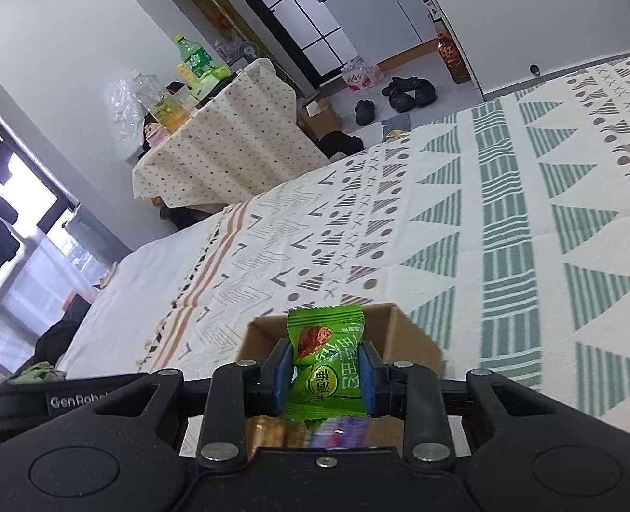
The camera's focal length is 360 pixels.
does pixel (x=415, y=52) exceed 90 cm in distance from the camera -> yep
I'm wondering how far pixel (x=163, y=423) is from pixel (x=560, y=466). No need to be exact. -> approximately 8 cm
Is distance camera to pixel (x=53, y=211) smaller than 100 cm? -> nope
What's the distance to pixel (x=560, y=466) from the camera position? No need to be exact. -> approximately 4 cm
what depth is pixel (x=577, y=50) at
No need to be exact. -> approximately 100 cm
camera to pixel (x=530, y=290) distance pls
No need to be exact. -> approximately 28 cm
